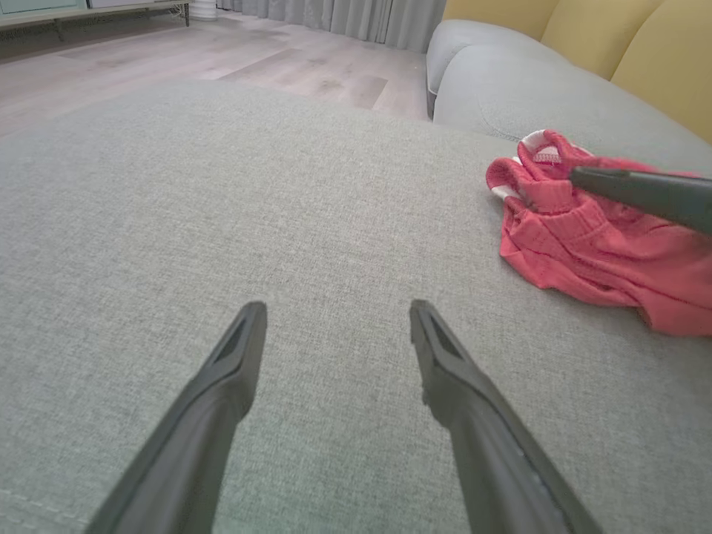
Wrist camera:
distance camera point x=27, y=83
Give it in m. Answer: Somewhere near 1.27 m.
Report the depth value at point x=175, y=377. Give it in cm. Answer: Its depth is about 14 cm.
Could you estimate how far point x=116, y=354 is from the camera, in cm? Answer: The camera is 14 cm from point x=116, y=354.
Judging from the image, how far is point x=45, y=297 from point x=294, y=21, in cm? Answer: Around 388 cm.
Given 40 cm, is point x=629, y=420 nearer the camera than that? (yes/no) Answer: Yes.
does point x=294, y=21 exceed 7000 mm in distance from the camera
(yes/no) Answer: No.
